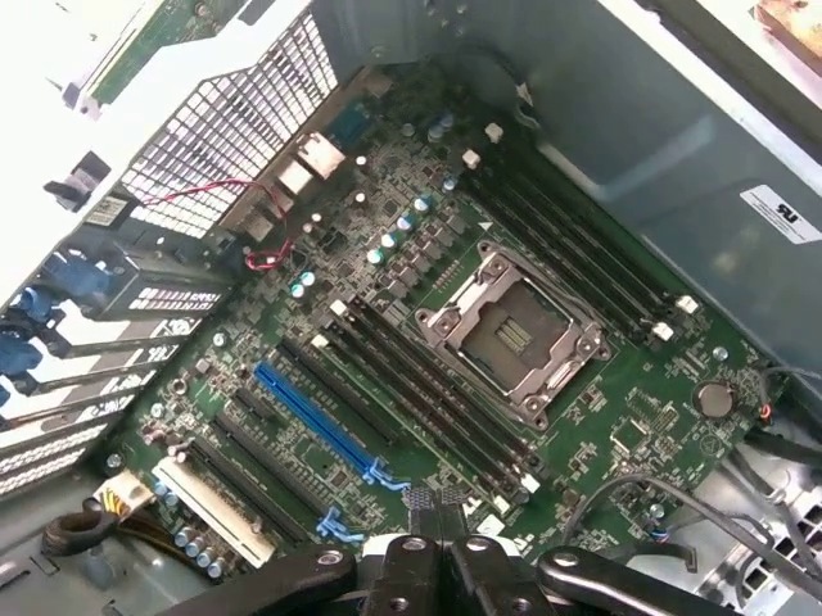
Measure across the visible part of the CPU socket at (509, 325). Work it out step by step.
True size ≈ 8.4 cm
Opposite edges: (463, 285), (570, 379)
Apparent size = √((570 − 463)² + (379 − 285)²) = 142 px
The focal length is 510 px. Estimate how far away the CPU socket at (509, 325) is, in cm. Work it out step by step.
Distance = focal length × true size ÷ apparent size = 510 × 8.4 ÷ 142 = 30.2 cm
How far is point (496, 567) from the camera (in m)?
0.09
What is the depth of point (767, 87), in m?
0.15
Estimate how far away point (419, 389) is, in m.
0.30
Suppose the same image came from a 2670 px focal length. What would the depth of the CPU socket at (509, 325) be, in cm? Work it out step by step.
Distance = focal length × true size ÷ apparent size = 2670 × 8.4 ÷ 142 = 157.9 cm
